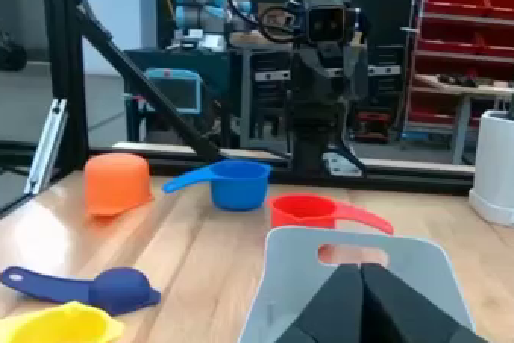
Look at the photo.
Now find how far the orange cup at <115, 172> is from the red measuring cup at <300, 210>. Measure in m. 0.235m
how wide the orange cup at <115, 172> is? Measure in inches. 3.0in
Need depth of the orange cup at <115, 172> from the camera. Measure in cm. 59.8cm
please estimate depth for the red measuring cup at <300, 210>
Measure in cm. 55.4cm
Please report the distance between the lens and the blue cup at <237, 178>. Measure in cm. 60.6cm
